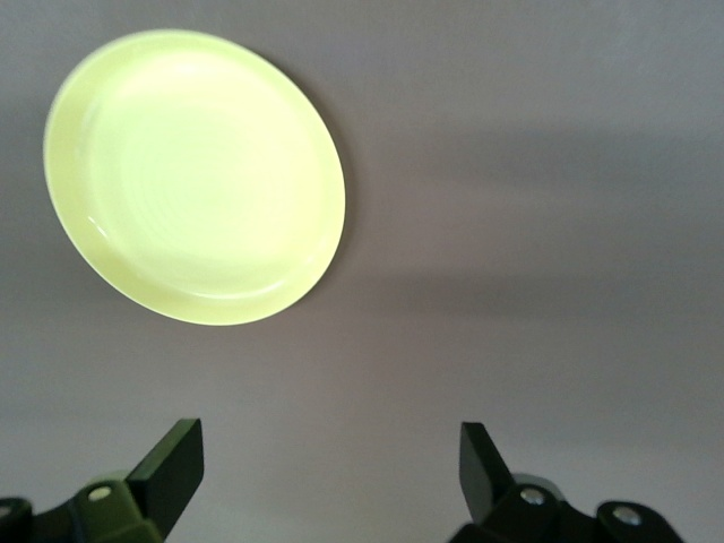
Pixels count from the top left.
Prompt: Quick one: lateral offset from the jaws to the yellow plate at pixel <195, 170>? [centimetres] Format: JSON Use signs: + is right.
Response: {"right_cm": -9.7}

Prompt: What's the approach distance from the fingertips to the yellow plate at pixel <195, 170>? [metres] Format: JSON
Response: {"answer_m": 0.131}

